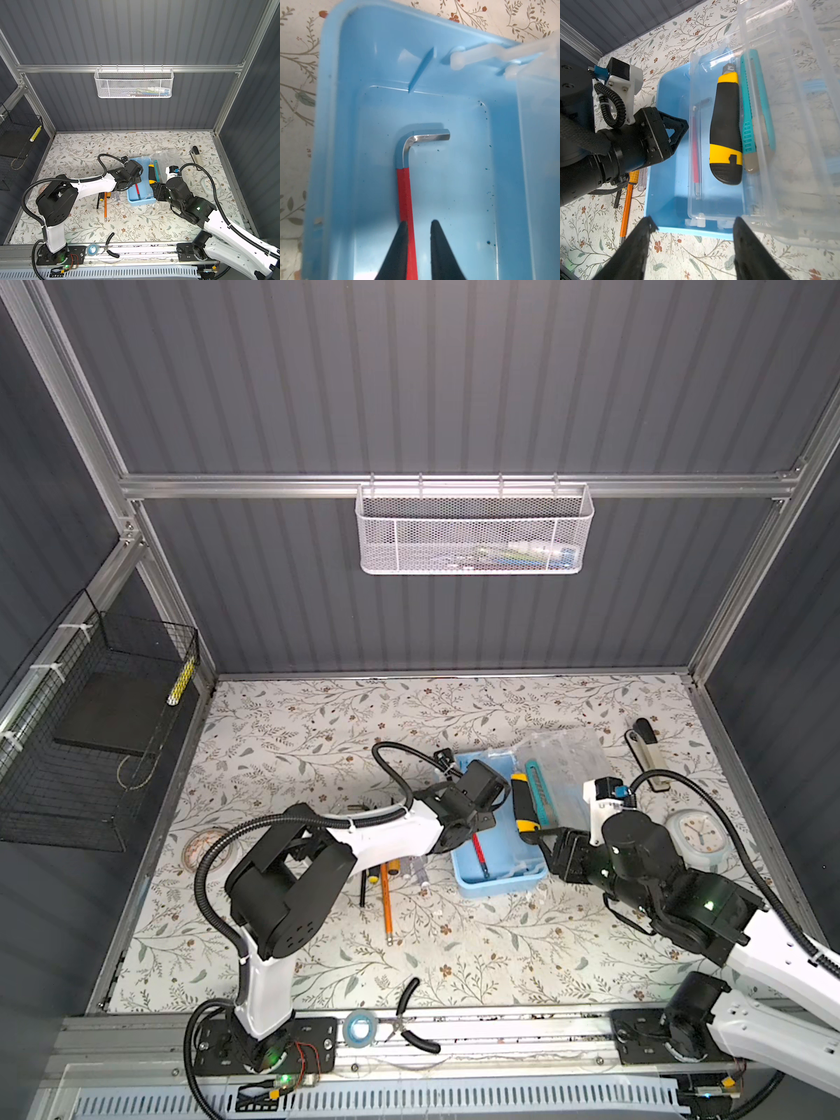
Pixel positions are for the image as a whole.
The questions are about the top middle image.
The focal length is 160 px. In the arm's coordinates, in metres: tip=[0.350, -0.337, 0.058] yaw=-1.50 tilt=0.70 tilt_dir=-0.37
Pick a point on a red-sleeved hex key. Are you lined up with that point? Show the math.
Red-sleeved hex key: at (405, 189)
Where the gripper would land if it went straight down: (402, 214)
Error right in the picture ~ 0.001 m
Error up in the picture ~ 0.018 m
Picture right, in the arm's axes = (cos(yaw), sin(yaw)) = (cos(-1.50), sin(-1.50)) = (0.071, -0.997)
Picture up, in the arm's axes = (-sin(yaw), cos(yaw)) = (0.997, 0.071)
Move = error right * picture right + error up * picture up = 0.001 * (0.071, -0.997) + 0.018 * (0.997, 0.071) = (0.018, 0.000) m
Goal = tip + move = (0.350, -0.337) + (0.018, 0.000) = (0.368, -0.337) m
Distance to move = sqrt(0.018**2 + 0.000**2) = 0.018 m
Lined up (within 0.02 m)? 0.018 < 0.02, so yes
